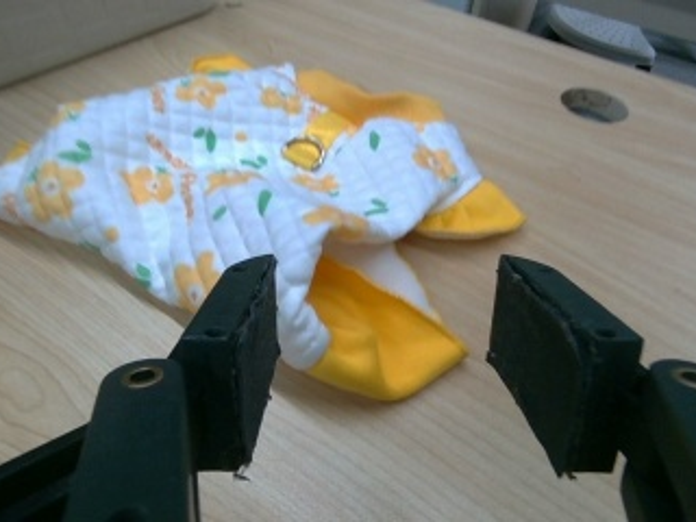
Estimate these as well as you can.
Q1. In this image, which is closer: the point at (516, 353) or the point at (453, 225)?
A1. the point at (516, 353)

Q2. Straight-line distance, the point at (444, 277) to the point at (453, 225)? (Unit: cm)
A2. about 2.9 cm

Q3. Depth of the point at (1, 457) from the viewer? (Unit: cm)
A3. about 16.6 cm

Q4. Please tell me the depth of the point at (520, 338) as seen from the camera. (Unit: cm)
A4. about 9.0 cm

